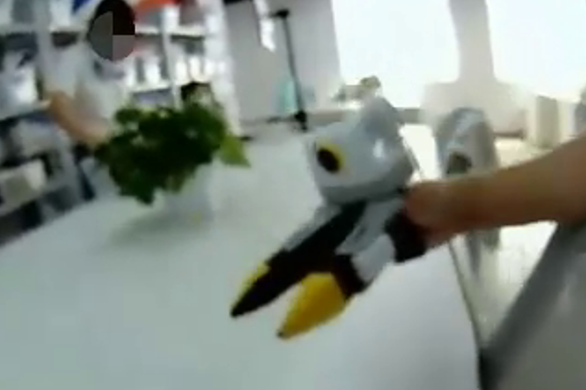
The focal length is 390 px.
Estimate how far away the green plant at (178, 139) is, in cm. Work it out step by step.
Real size ≈ 29.7 cm
Edges: (105, 167), (224, 122)
Size in pixels = sqrt((224 - 105)^2 + (167 - 122)^2) = 127 px
Distance = focal length * real size / size in pixels = 390 * 29.7 / 127 = 91.2 cm
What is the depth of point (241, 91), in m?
5.280
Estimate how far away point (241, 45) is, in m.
5.061
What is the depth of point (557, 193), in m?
0.257
